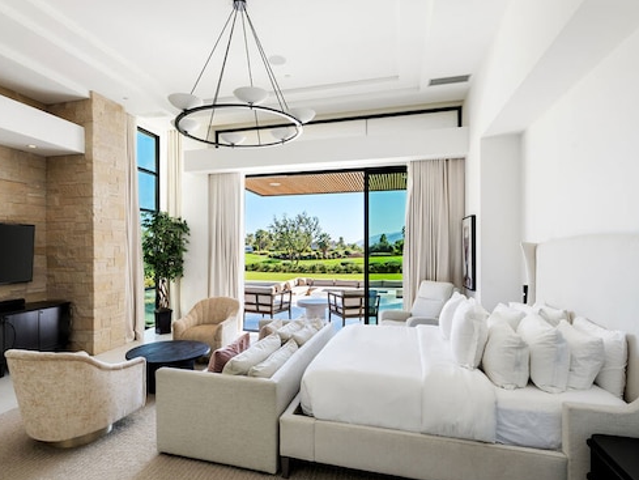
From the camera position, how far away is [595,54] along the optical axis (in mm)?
2469

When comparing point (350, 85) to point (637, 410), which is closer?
point (637, 410)

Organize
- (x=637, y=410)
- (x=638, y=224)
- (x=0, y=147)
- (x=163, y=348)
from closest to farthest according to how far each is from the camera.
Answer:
(x=637, y=410) < (x=638, y=224) < (x=163, y=348) < (x=0, y=147)

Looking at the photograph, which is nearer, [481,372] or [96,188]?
[481,372]

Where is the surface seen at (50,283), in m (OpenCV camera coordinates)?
(-3.63, 0.58, 4.68)

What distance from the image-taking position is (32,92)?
4.36 m

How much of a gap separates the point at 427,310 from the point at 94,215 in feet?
14.7

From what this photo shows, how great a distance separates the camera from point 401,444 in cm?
201

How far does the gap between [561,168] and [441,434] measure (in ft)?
7.77

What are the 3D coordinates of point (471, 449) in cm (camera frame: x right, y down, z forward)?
(78, 109, 194)

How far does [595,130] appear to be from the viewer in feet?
8.62

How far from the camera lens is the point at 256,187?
779 cm

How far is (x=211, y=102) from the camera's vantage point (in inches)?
209

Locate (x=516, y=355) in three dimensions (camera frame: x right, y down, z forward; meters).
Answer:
(1.09, 0.65, 2.11)

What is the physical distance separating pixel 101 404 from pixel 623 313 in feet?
10.7

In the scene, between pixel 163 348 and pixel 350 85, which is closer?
pixel 163 348

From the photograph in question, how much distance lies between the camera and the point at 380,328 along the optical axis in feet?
11.2

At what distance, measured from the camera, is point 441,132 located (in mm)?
5028

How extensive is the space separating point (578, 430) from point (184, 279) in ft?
19.1

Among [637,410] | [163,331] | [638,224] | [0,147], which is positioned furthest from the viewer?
[163,331]

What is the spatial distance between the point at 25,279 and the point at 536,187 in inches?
228

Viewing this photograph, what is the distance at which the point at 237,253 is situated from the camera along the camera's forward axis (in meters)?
6.09

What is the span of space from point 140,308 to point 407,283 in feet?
13.5
